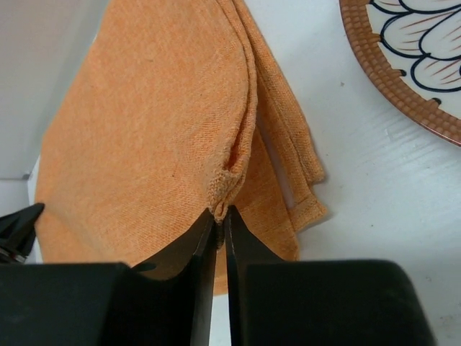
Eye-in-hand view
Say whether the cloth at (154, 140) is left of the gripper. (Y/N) Y
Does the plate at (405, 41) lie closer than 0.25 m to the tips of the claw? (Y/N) Y
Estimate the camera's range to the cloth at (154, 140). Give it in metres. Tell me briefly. The cloth at (154, 140) sits about 0.300 m away.
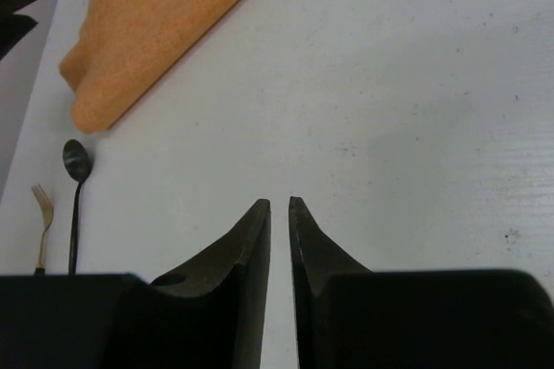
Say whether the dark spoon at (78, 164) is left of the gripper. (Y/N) Y
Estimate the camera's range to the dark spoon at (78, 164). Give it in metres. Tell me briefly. The dark spoon at (78, 164) sits about 0.459 m away.
